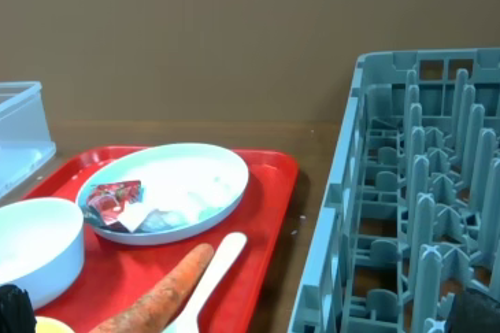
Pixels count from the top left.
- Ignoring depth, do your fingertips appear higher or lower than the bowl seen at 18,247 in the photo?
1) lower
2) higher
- 1
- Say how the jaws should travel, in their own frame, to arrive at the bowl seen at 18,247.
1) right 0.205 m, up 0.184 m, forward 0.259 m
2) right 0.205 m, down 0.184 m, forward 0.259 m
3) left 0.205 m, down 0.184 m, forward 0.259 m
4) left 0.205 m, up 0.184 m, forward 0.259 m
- 3
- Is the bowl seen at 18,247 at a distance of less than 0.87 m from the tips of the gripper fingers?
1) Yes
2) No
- 1
